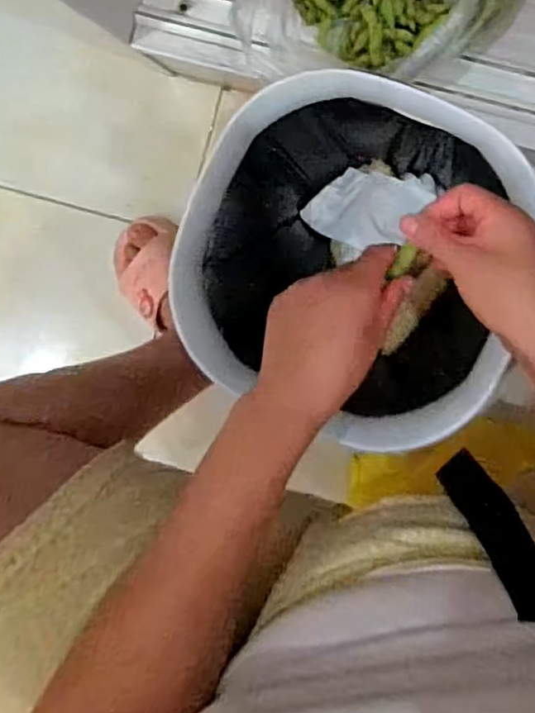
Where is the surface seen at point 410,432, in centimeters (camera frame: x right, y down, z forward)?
(11.2, 5.2, 47.5)

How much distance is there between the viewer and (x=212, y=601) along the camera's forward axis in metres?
0.381

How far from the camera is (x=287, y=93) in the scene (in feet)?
1.433

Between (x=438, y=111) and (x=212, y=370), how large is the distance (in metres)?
0.269

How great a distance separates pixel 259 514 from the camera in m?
0.386

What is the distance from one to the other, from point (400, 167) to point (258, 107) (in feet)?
0.614

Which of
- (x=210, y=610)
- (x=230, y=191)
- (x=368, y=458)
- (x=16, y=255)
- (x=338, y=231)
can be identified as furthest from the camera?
(x=16, y=255)

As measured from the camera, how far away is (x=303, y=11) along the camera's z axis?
21.53 inches

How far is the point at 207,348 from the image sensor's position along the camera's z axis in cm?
50.6

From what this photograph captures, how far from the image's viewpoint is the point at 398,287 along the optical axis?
0.411m

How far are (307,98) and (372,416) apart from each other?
0.259m

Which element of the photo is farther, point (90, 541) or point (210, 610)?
point (90, 541)

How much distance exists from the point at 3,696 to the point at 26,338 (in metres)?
0.730

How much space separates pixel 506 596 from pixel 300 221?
1.246 feet

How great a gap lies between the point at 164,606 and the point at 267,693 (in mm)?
78

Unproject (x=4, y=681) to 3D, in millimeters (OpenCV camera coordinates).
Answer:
(-137, 167, 424)

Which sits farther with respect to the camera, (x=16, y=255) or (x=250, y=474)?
(x=16, y=255)

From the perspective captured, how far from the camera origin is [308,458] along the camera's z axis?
92.2 cm

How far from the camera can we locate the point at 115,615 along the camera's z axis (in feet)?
1.326

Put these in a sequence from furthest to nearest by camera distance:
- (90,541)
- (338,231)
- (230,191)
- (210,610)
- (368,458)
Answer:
(368,458), (338,231), (230,191), (90,541), (210,610)

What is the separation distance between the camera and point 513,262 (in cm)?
34.3

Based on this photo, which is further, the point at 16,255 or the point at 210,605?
the point at 16,255

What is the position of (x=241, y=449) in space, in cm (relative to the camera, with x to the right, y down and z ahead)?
(-1.1, 4.8, 39.1)
